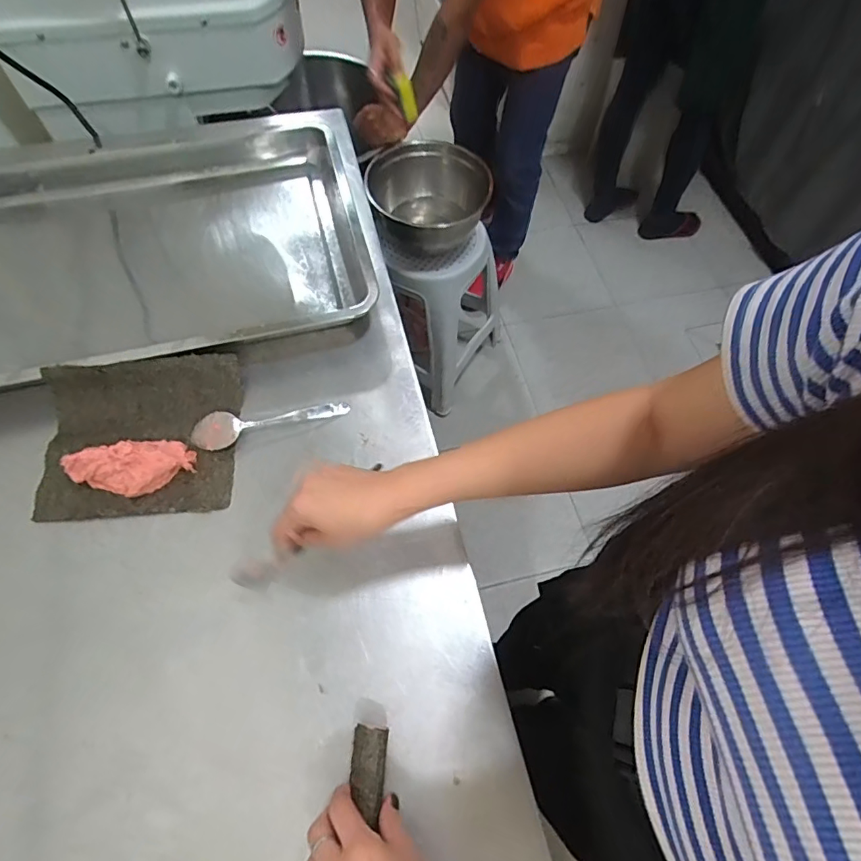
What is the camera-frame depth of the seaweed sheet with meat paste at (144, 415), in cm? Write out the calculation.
Edge pixels: (44, 454), (234, 454)
Physical size parallel to the image plane ~ 20.8 cm
Size in pixels = 234 - 44 = 190 px
Focal length ~ 500 px
Depth = focal length * physical size / size in pixels = 500 * 20.8 / 190 = 54.7 cm
